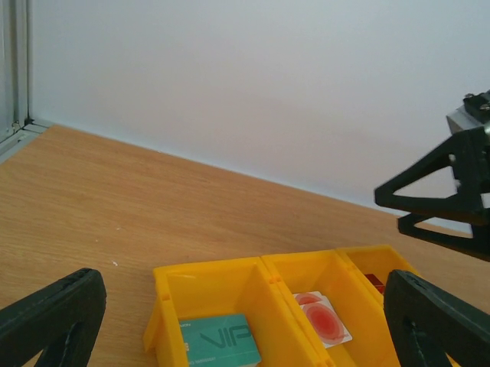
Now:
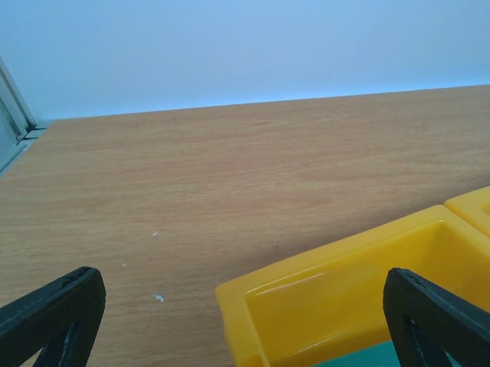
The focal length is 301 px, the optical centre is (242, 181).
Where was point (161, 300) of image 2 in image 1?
[116, 264]
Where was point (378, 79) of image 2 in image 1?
[287, 176]
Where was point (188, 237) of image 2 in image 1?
[138, 236]
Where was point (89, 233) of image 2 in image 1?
[76, 216]
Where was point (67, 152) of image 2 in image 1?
[62, 154]
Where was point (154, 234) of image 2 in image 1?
[117, 229]
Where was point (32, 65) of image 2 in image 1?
[54, 81]
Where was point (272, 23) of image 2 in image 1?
[231, 120]
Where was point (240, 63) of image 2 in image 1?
[202, 135]
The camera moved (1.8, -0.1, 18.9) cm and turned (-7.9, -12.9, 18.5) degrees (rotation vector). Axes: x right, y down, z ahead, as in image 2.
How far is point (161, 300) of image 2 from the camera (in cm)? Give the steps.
Match in image 1: (116, 264)
Lens distortion: small
With the camera's turn undone = (116, 264) rotated by (7.9, 12.9, -18.5) degrees = (215, 240)
Parallax in y = 240 - 300 = -60 px
Pixels from centre = 240 - 181 = 59 px
Depth = (focal length · move down - pixels from centre · move ahead) / parallax = (301 · (-0.1) - 59 · 18.9) / (-60) = (-30.1 - 1115.1) / (-60) = -1145.2 / (-60) = 19.1 cm
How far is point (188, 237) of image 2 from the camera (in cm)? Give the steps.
Match in image 1: (138, 236)
Lens distortion: small
With the camera's turn undone = (138, 236) rotated by (7.9, 12.9, -18.5) degrees = (224, 211)
Parallax in x = 224 - 188 = 36 px
Pixels from centre = 224 - 242 = -18 px
Depth = (focal length · move right - pixels from centre · move ahead) / parallax = (301 · 1.8 - (-18) · 18.9) / 36 = (541.8 - (-340.2)) / 36 = 882 / 36 = 24.5 cm
